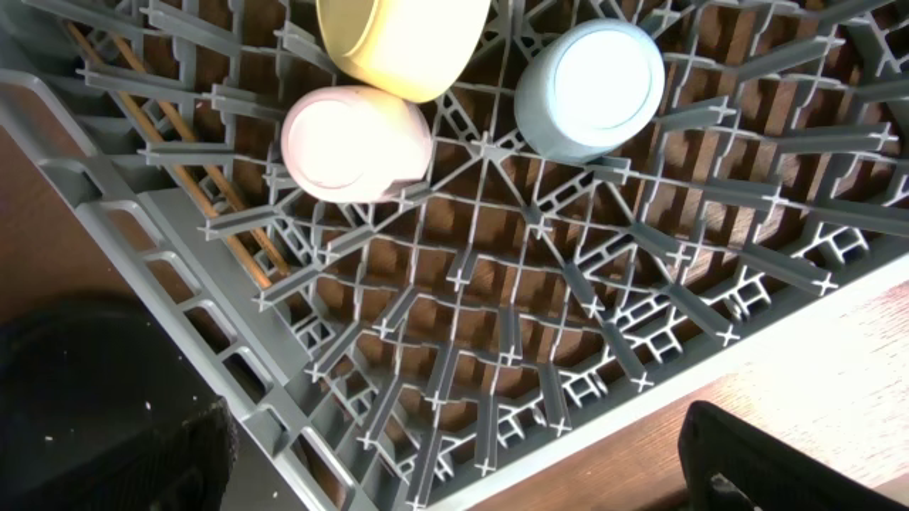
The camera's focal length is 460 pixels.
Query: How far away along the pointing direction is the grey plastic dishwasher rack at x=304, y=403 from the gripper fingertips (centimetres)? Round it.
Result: Approx. 18 centimetres
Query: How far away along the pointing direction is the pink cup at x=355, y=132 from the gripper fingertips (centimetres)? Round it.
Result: Approx. 16 centimetres
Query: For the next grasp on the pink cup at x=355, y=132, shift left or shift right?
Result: Left
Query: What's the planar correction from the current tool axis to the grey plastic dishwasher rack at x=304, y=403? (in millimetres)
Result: 106 millimetres left, then 164 millimetres down
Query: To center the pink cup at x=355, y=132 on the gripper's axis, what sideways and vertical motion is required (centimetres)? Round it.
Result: 5 centimetres left, then 3 centimetres up
